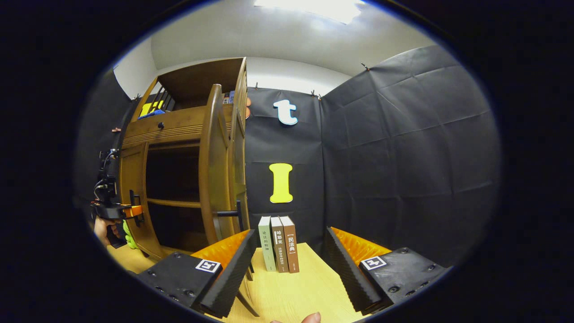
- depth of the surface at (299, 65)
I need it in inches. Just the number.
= 63.7
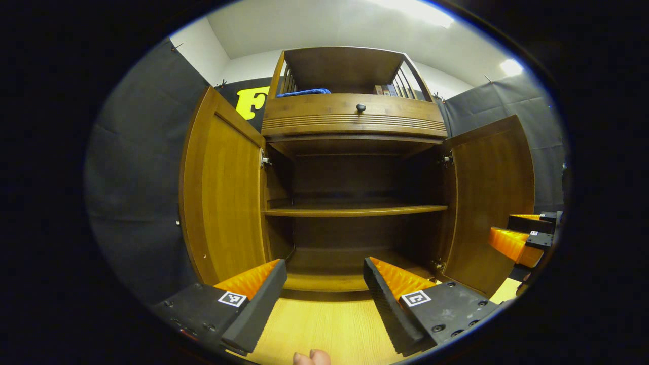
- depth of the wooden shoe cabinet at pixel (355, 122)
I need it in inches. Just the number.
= 16.1
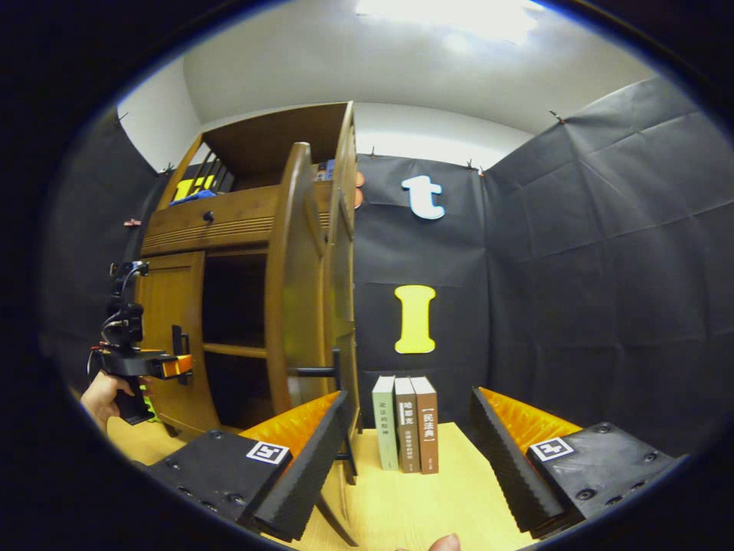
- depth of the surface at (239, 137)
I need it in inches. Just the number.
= 28.0
